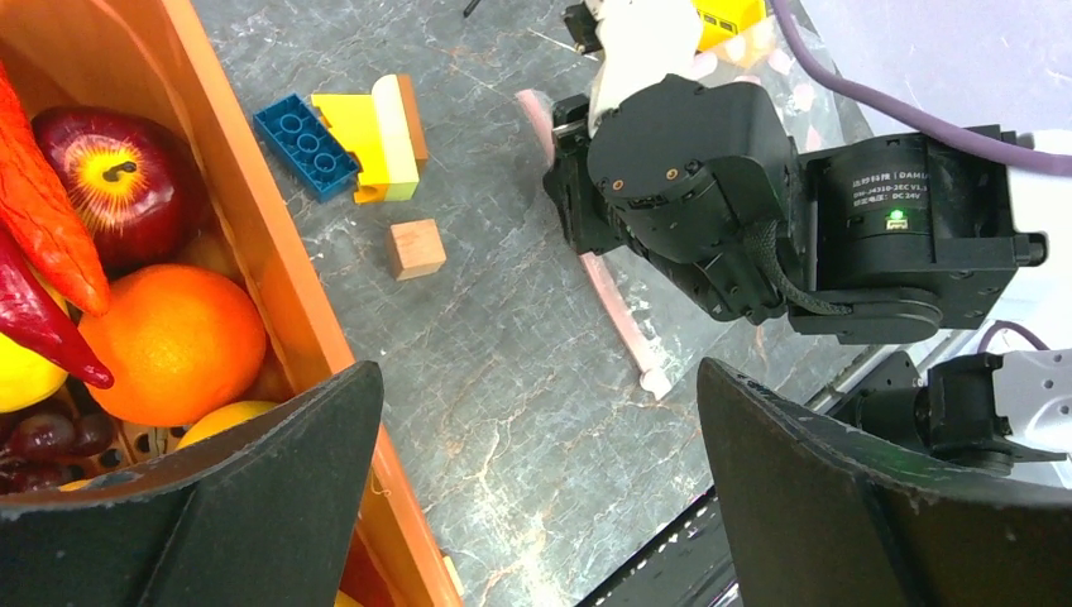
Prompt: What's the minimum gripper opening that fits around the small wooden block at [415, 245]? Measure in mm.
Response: 35 mm

